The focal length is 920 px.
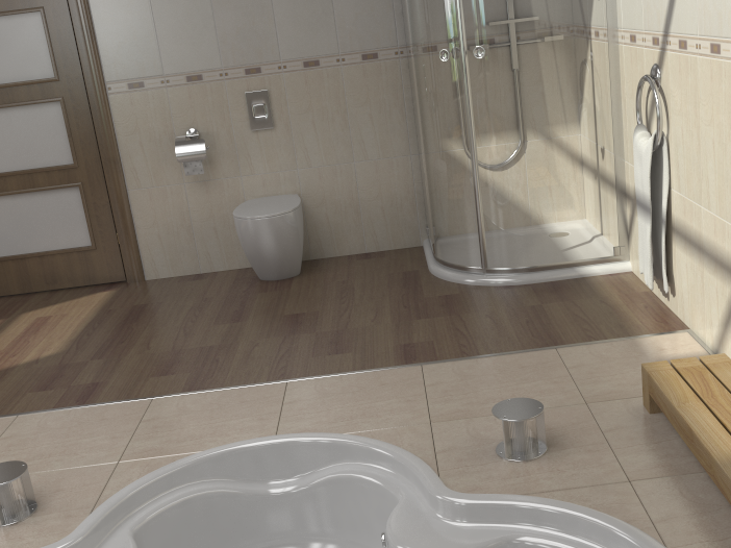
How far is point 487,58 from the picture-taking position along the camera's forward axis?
12.9 feet

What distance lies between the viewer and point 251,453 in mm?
2920

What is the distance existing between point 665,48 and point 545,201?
0.99 meters

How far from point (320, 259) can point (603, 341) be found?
203 cm

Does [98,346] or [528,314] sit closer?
[528,314]

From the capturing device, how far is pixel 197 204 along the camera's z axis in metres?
4.97

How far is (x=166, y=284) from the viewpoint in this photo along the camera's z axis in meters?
4.95

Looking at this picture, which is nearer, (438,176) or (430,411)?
(430,411)

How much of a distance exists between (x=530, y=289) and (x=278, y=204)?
1.37 meters

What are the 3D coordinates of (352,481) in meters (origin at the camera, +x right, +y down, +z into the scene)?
(-0.04, 0.63, 2.81)

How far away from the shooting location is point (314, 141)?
16.0 ft

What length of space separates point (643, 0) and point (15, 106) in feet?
10.5

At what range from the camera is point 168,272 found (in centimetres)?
508

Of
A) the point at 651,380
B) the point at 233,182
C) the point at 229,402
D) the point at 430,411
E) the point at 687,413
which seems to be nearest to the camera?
the point at 687,413

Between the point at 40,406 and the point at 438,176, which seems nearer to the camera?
the point at 40,406

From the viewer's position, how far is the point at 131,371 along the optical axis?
3.75m

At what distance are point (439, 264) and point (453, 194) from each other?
16.0 inches

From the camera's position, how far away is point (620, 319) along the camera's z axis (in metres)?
3.58

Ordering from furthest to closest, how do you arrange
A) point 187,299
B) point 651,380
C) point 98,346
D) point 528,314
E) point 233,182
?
1. point 233,182
2. point 187,299
3. point 98,346
4. point 528,314
5. point 651,380

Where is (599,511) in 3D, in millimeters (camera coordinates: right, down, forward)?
(592, 600, 2317)

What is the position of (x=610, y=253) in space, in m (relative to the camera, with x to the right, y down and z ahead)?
(1.11, -0.09, 4.15)

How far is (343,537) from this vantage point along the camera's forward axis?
2.90 m

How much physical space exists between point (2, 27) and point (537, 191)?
2.83 m
